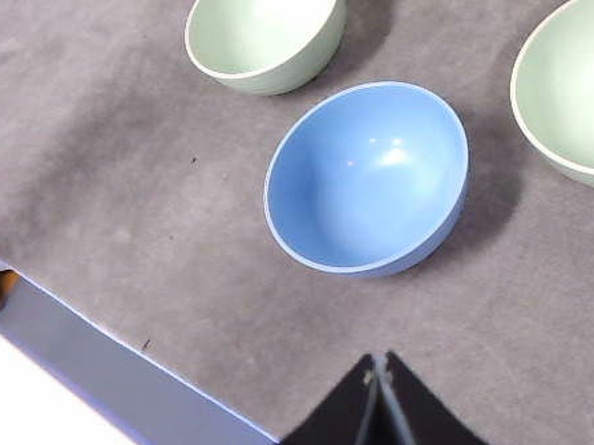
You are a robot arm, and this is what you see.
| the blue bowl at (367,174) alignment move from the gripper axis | left by 8 millimetres, then down by 32 millimetres |
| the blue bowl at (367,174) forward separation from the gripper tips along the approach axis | 311 millimetres |
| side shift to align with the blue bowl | left by 8 millimetres |
